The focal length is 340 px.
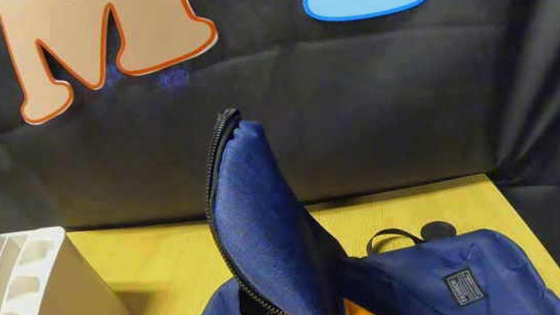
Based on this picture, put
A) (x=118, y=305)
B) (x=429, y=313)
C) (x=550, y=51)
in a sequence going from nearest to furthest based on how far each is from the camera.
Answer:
(x=429, y=313) < (x=550, y=51) < (x=118, y=305)

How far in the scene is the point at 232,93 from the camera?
16.24 inches

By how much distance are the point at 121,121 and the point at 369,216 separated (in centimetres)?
41.1

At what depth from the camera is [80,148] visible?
19.02 inches

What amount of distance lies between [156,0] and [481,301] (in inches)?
20.29

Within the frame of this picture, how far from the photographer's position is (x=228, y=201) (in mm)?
109

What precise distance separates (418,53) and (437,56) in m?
0.03

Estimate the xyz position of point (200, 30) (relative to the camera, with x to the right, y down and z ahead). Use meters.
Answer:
(-0.101, -0.173, 0.362)

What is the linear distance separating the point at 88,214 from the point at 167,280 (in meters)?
0.26

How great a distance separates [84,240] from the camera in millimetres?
633

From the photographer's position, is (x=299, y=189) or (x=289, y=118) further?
(x=299, y=189)

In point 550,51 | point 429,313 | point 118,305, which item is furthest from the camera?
point 118,305

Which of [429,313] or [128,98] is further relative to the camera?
[128,98]

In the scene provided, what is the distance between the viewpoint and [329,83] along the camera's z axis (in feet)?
1.30

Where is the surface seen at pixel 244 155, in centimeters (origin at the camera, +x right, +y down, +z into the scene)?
(-1.2, -0.1, 11.4)

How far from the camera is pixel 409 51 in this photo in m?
0.36

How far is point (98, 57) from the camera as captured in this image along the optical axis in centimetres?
38.2

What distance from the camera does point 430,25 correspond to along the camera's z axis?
336 millimetres

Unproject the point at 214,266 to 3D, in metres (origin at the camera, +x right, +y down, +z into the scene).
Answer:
(-0.111, 0.194, 0.490)

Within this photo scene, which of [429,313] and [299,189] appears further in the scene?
[299,189]

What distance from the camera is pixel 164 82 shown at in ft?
1.33

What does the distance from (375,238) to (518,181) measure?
295 mm

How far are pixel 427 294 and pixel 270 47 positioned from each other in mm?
351
